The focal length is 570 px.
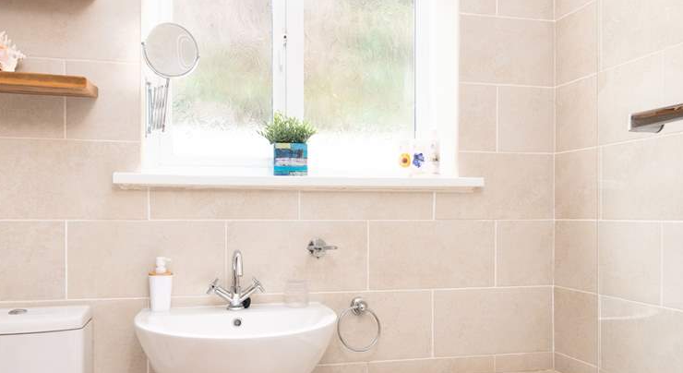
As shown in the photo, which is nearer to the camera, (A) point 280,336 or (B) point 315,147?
(A) point 280,336

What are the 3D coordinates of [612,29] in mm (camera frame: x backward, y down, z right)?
(-1050, -285, 488)

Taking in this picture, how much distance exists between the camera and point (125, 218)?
171 centimetres

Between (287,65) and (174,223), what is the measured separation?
0.72 m

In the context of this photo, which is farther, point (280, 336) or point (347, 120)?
point (347, 120)

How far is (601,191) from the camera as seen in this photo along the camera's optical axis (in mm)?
1037

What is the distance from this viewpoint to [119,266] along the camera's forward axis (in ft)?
5.58

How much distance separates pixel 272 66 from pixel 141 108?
0.53 metres

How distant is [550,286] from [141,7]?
5.61 feet

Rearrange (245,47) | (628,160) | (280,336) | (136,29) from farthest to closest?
(245,47) > (136,29) > (280,336) > (628,160)

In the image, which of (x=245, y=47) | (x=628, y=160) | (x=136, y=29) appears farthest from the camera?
(x=245, y=47)

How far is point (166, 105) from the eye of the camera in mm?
1781

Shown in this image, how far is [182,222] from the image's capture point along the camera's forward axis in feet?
5.75

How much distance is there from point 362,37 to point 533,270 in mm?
1066

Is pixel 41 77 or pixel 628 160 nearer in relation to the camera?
pixel 628 160

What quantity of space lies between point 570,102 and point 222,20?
127 cm

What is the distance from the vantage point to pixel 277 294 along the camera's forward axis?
1.83 metres

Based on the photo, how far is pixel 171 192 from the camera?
5.71 feet

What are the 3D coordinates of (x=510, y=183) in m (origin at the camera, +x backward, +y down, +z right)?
(-2.07, -0.01, 0.61)

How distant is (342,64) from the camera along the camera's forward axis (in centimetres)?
213

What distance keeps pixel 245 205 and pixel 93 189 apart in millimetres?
462

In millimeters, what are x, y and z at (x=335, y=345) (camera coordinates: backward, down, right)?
(-1880, 527, -22)

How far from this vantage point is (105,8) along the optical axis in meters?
1.69
